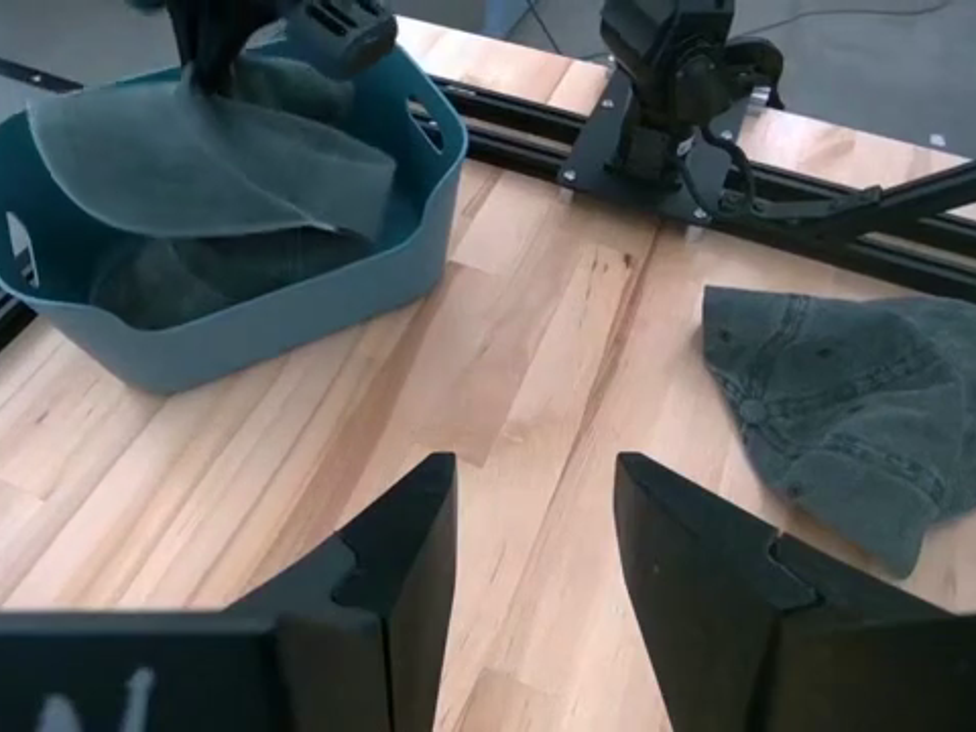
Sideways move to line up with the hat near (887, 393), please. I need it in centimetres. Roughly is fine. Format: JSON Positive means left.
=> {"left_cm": -24}
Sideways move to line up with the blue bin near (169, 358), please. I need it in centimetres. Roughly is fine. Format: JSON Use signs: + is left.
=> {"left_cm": 20}
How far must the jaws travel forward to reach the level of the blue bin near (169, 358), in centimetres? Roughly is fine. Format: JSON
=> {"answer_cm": 28}
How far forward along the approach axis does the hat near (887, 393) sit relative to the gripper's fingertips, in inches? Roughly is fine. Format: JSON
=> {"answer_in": 11}
